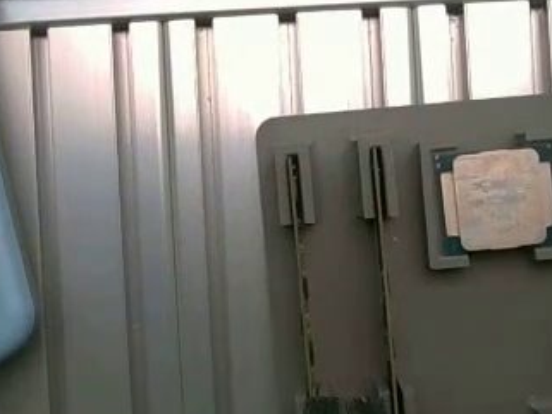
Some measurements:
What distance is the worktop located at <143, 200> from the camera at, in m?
0.325 meters.

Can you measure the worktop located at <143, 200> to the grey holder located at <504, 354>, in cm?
18.3 centimeters.

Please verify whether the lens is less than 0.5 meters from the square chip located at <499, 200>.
Yes.

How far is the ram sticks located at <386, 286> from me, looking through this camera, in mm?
291 millimeters.

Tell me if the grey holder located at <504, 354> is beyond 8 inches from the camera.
Yes.

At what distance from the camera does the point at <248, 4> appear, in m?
0.322 meters.

